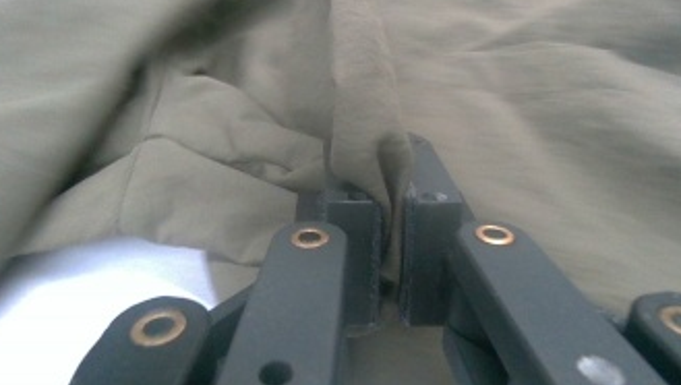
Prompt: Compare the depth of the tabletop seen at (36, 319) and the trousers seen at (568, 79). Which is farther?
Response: the trousers

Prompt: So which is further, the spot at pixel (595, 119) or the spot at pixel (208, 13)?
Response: the spot at pixel (208, 13)

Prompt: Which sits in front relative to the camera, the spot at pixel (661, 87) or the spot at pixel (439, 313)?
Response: the spot at pixel (439, 313)

